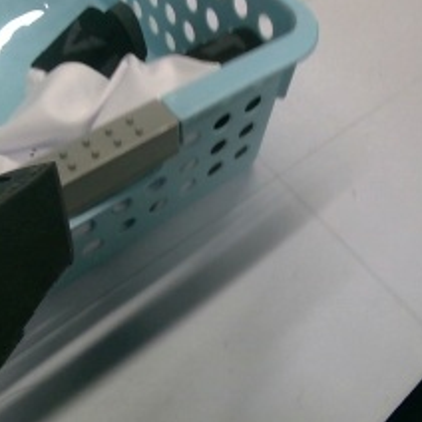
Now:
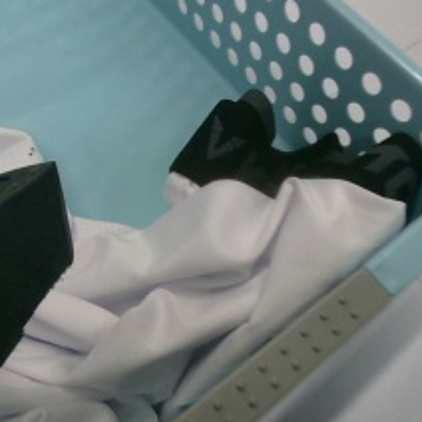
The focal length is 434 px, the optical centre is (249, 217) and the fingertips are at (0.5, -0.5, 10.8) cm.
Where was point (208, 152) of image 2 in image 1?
[65, 48]
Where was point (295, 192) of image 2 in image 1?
[128, 66]
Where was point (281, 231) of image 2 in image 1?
[111, 96]
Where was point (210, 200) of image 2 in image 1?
[52, 79]
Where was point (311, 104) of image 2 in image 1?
[182, 23]
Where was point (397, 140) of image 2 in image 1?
[237, 31]
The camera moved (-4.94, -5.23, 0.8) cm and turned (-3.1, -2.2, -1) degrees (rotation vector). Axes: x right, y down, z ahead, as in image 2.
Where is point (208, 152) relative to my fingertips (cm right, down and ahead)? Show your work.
Same point in image 1: (65, 48)
Lens distortion: small
Corrected for the turn = (65, 48) rotated by (3.1, 2.2, 1) degrees = (84, 20)
Parallax in y = 20 - 152 = -132 px
Pixels from centre = 20 - 217 = -197 px
Depth = (focal length * move down - pixels from centre * move ahead) / parallax = (434 * (-5.23) - (-197) * 0.8) / (-132) = (-2269.82 - (-157.6)) / (-132) = -2112.22 / (-132) = 16.0 cm
Right of the camera = (x - centre x) * depth / focal length = (208 - 249) * 16.0 / 434 = -1.5 cm
Down from the camera = (y - centre y) * depth / focal length = (152 - 217) * 16.0 / 434 = -2.4 cm
From the fingertips = (right, down, depth) - fingertips = (-1.5, -2.4, 16.0) - (0.5, -0.5, 10.8) = (-2.0, -1.9, 5.2) cm
Would closing now pinch that exact spot? no
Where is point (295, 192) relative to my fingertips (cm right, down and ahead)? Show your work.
Same point in image 1: (128, 66)
Lens distortion: small
Corrected for the turn = (128, 66) rotated by (3.1, 2.2, 1) degrees = (146, 39)
Parallax in y = 39 - 192 = -153 px
Pixels from centre = 39 - 217 = -178 px
Depth = (focal length * move down - pixels from centre * move ahead) / parallax = (434 * (-5.23) - (-178) * 0.8) / (-153) = (-2269.82 - (-142.4)) / (-153) = -2127.42 / (-153) = 13.9 cm
Right of the camera = (x - centre x) * depth / focal length = (295 - 249) * 13.9 / 434 = 1.5 cm
Down from the camera = (y - centre y) * depth / focal length = (192 - 217) * 13.9 / 434 = -0.8 cm
From the fingertips = (right, down, depth) - fingertips = (1.5, -0.8, 13.9) - (0.5, -0.5, 10.8) = (1.0, -0.3, 3.1) cm
Would closing now pinch that exact spot? no
